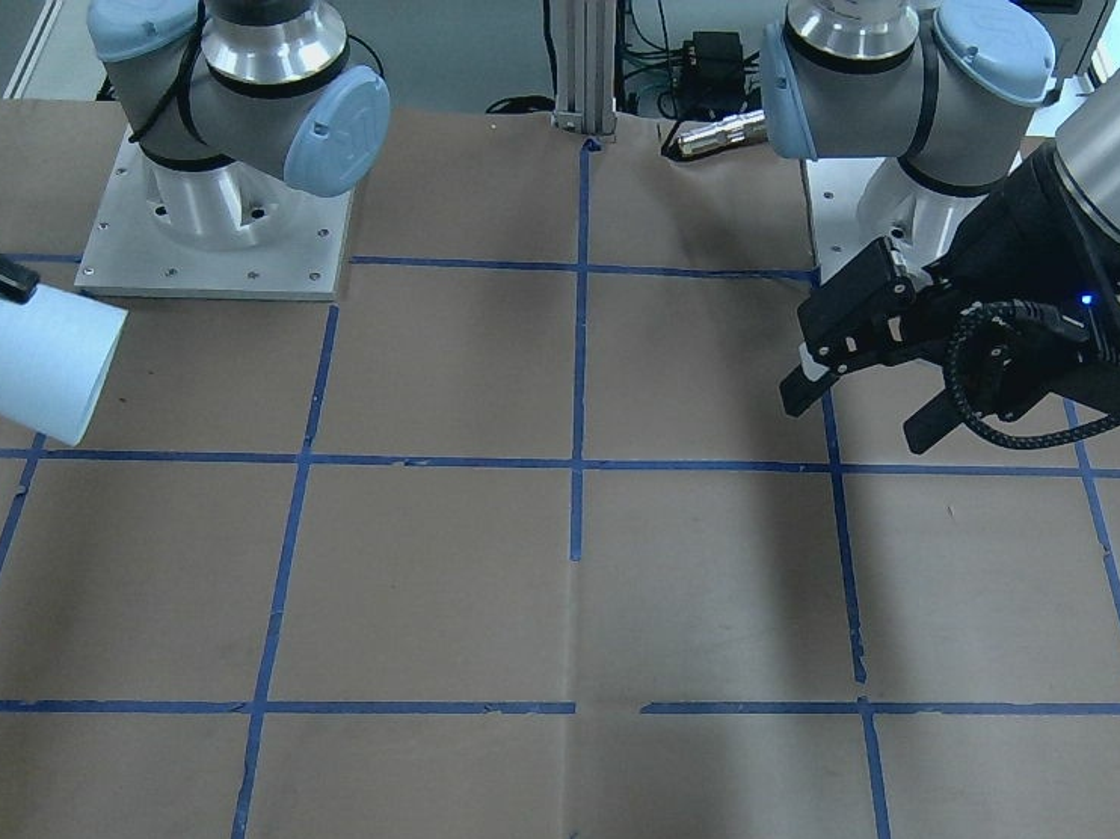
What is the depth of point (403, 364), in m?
1.021
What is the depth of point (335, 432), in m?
0.979
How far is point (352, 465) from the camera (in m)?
0.956
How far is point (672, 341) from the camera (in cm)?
104.8
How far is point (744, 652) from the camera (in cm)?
88.0
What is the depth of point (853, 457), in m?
0.985
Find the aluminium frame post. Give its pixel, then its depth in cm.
(586, 30), 109.3 cm
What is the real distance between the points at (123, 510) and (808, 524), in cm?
60.6
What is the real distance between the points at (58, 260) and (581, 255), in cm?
52.9
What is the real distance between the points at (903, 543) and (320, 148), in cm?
60.4
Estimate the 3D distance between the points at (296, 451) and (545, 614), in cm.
28.6
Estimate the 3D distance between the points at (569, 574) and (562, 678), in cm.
9.7
